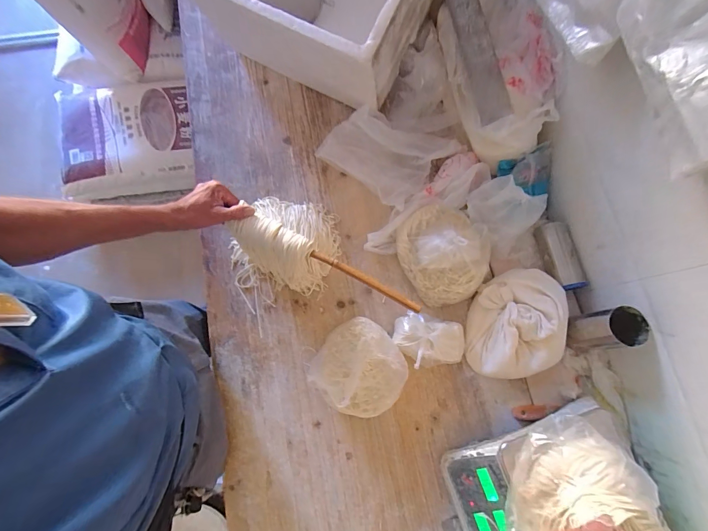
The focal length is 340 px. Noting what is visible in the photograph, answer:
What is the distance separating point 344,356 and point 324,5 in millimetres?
789

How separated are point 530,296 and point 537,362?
13.3cm

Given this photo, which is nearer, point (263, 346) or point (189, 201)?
point (189, 201)

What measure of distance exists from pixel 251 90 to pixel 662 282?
972 millimetres

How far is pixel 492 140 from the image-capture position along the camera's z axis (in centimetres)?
72.0

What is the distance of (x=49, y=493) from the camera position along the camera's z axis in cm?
21.3

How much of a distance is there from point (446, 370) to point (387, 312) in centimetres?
17.6

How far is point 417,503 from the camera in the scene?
0.66 meters

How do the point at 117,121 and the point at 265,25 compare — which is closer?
the point at 265,25

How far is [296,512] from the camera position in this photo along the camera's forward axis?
2.100 ft

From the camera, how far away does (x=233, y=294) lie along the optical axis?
0.74 metres

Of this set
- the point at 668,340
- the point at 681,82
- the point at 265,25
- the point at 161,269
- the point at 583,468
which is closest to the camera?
the point at 681,82

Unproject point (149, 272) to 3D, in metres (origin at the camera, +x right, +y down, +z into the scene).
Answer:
(-0.902, 0.031, 1.489)

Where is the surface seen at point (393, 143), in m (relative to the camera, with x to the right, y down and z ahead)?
(0.092, -0.287, 0.795)

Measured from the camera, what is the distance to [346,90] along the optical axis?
0.78 metres

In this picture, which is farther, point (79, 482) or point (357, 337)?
point (357, 337)

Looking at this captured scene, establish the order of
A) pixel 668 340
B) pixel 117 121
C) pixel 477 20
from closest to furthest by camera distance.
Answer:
1. pixel 668 340
2. pixel 477 20
3. pixel 117 121

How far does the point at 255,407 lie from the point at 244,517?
0.19m

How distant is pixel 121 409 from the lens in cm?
30.4

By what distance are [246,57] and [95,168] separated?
0.81 metres

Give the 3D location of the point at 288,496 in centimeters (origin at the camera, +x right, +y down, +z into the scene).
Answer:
(-12.6, 44.2, 64.9)

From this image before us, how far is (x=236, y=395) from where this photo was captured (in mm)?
701

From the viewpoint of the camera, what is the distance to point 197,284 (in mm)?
1542
